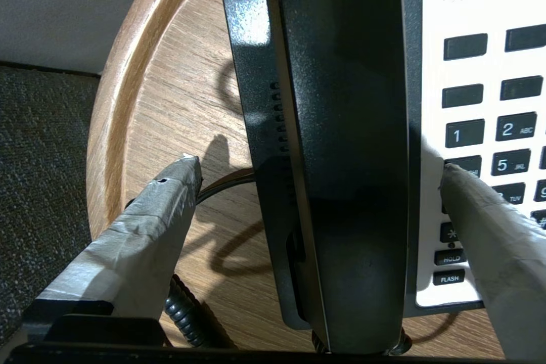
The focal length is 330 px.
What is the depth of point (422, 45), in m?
0.122
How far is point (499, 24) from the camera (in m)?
0.120
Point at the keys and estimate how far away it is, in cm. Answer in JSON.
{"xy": [517, 127], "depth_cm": 13.1}
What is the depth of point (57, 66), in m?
0.493
